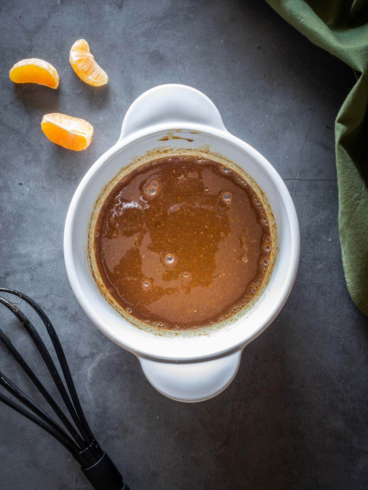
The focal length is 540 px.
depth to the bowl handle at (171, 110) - 37 centimetres.
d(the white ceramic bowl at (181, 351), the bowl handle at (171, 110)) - 17 centimetres.
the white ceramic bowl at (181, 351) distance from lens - 38 centimetres.
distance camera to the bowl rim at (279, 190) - 36 centimetres.
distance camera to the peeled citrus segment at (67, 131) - 42 centimetres.
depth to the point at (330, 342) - 43 centimetres.
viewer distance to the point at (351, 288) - 42 centimetres.
